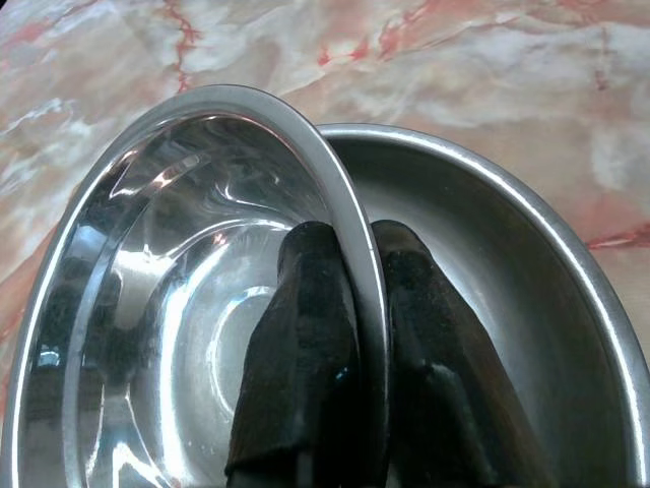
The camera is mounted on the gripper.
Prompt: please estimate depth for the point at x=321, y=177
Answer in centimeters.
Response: 8.0 centimeters.

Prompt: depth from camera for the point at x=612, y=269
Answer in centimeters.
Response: 13.0 centimeters.

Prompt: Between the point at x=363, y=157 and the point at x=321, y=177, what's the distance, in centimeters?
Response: 8.2 centimeters.

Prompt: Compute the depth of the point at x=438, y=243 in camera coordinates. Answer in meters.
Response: 0.150 meters.

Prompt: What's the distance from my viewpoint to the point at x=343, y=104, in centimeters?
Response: 22.0 centimeters.

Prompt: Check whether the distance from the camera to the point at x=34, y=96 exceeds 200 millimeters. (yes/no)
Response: Yes.

